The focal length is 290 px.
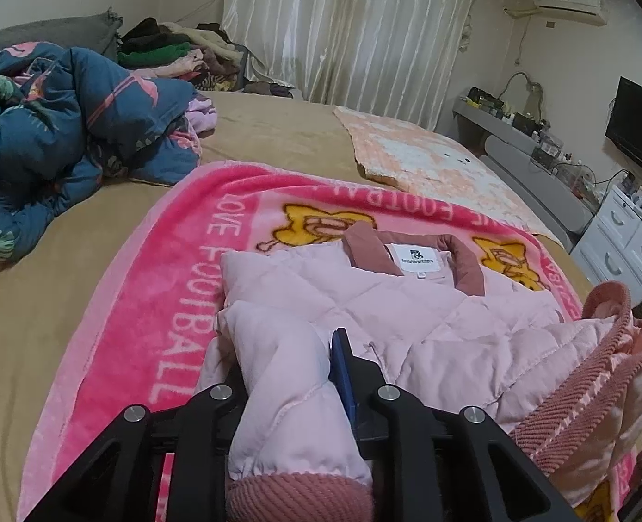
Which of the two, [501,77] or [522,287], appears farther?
[501,77]

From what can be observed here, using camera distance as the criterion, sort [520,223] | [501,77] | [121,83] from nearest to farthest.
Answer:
[121,83]
[520,223]
[501,77]

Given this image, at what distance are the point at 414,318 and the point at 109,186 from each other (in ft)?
2.069

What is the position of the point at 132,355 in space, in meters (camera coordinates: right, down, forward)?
(-0.202, 0.101, 0.247)

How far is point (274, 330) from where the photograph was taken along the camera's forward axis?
100mm

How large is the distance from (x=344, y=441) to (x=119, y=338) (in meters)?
0.306

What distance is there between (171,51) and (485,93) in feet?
9.039

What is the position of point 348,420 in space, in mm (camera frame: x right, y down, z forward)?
(9, 47, 74)

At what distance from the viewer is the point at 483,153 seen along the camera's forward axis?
209.3 cm

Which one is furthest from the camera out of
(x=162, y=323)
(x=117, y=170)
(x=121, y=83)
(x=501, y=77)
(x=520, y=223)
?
(x=501, y=77)

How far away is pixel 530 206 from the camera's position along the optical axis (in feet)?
4.863

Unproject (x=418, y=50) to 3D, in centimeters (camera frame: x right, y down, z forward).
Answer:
(92.0, -191.3, 195.6)

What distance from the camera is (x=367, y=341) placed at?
9.22 inches

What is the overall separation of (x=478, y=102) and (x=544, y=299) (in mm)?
2711

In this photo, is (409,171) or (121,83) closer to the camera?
(121,83)

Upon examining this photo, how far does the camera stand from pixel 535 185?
144.4cm

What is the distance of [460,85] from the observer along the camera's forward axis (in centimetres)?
219.5

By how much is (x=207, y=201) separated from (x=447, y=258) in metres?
0.417

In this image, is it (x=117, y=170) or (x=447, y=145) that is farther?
(x=447, y=145)

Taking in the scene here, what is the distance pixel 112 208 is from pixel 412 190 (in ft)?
2.242

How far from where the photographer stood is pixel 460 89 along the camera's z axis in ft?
7.291

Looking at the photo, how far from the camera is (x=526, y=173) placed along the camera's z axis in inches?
59.82

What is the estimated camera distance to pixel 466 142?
2451mm
